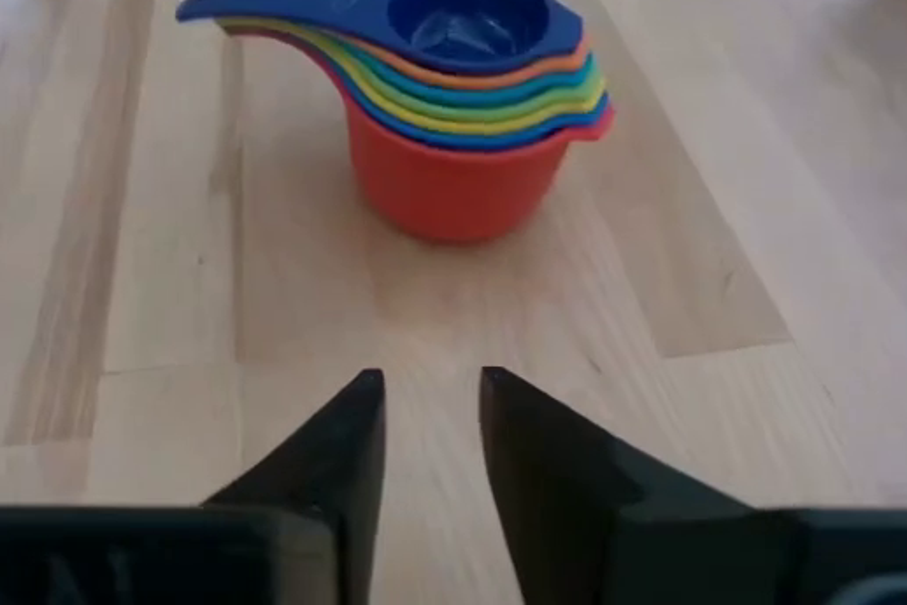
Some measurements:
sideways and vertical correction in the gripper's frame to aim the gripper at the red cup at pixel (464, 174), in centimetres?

Shift 1.6 centimetres to the right and 2.9 centimetres up.

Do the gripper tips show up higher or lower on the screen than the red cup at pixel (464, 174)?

In the 2D image, the gripper tips appear lower than the red cup at pixel (464, 174).

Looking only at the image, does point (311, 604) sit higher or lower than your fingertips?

Point (311, 604) is lower in the image.

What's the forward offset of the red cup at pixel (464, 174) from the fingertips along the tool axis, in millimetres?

78 millimetres forward.

